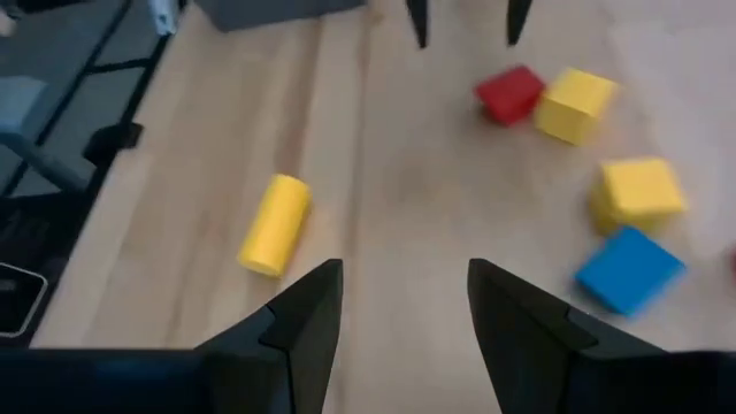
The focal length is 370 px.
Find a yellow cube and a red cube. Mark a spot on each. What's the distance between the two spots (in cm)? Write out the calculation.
Yellow cube: pixel (576, 97), depth ~ 22.1 cm
Red cube: pixel (510, 92), depth ~ 24.5 cm
Offset in the image plane ~ 3.3 cm
Depth offset = 24.5 - 22.1 = 2.4 cm
Straight-line distance = sqrt(offset in the image plane**2 + depth offset**2) = sqrt(3.3**2 + 2.4**2) = 4.1 cm
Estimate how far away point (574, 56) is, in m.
0.274
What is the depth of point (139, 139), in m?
0.341
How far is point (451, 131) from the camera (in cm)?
26.7
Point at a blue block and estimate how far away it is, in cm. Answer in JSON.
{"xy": [633, 268], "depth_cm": 17.7}
